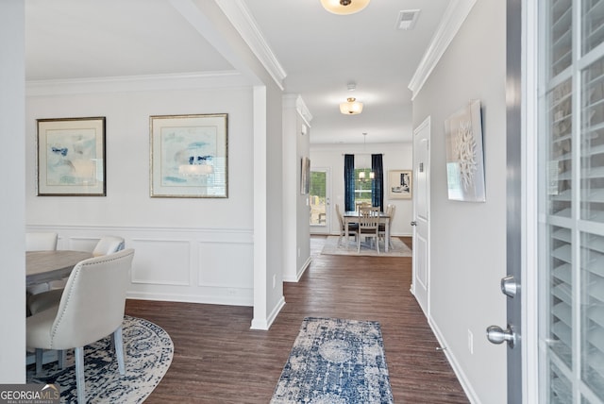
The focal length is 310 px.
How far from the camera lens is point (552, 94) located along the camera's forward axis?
28.1 inches

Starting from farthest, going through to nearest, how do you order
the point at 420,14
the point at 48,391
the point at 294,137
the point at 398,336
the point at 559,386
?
the point at 294,137, the point at 398,336, the point at 420,14, the point at 48,391, the point at 559,386

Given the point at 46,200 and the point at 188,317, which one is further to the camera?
the point at 46,200

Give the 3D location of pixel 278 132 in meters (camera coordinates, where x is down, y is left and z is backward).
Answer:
(-0.78, 0.26, -3.49)

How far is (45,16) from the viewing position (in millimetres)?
2330

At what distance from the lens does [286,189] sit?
4684 mm

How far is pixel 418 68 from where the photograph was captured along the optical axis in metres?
3.28

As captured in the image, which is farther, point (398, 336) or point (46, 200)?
point (46, 200)

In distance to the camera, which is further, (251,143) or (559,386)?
(251,143)

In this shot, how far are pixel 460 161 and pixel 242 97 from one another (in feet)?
7.93

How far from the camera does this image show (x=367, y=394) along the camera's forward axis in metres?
2.03

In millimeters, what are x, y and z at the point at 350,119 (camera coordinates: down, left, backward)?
(-1561, -919, -5898)

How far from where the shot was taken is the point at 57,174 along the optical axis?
383cm

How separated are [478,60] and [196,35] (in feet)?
7.03

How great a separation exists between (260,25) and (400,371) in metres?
2.86

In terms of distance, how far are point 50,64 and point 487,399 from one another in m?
4.72

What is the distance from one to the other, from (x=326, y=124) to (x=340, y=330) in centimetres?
436

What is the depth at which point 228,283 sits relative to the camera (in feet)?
11.9

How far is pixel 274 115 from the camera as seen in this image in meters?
3.32

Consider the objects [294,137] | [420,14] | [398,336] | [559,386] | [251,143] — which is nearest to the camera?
[559,386]

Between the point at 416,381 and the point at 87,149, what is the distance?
4191 mm

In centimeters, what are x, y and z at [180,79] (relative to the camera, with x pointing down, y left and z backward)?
(-139, 138, -356)

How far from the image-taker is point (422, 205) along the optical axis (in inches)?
142
